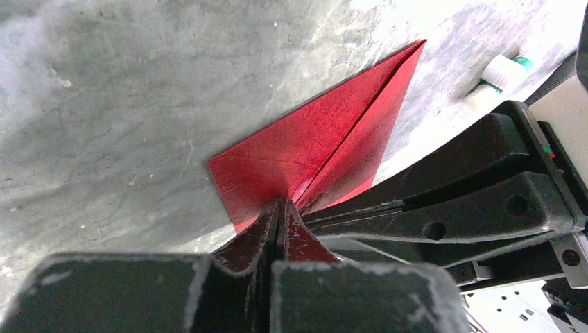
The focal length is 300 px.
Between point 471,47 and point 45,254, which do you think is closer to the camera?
point 45,254

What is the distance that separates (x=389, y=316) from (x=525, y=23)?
268 millimetres

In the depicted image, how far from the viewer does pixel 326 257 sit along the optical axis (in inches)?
3.11

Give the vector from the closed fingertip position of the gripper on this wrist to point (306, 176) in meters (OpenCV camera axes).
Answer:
(0.013, -0.013, 0.002)

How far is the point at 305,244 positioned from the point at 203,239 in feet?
0.21

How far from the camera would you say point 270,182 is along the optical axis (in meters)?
0.13

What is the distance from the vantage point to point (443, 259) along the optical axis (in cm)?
15.5

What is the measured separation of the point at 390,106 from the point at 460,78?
3.31 inches

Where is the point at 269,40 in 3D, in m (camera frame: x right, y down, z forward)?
(-0.007, -0.035, 0.082)

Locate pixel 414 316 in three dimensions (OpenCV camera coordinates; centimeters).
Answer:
(1.2, 1.5, 3.0)

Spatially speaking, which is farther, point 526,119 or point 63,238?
point 526,119

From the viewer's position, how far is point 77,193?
77mm

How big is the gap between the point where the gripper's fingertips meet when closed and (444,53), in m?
0.12

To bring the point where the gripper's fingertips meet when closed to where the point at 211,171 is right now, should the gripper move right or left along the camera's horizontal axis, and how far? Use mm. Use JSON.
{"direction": "left", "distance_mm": 22}

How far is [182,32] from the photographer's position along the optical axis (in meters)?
0.07

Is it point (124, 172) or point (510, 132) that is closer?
point (124, 172)

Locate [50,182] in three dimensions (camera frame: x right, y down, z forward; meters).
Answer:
(-0.057, 0.003, 0.070)

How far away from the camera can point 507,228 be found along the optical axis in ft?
0.37

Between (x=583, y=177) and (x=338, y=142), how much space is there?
0.10 m

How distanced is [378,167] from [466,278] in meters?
0.10

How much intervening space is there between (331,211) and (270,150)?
63mm

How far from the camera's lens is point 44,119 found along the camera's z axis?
0.197 ft

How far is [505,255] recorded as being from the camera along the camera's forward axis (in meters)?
0.14

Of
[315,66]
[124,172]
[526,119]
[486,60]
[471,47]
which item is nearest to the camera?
[124,172]

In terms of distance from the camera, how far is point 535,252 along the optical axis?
0.430 ft

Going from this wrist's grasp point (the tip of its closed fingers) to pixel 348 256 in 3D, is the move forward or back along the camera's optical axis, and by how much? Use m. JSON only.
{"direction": "forward", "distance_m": 0.032}

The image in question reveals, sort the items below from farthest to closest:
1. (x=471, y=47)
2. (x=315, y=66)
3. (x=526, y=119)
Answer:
(x=471, y=47), (x=526, y=119), (x=315, y=66)
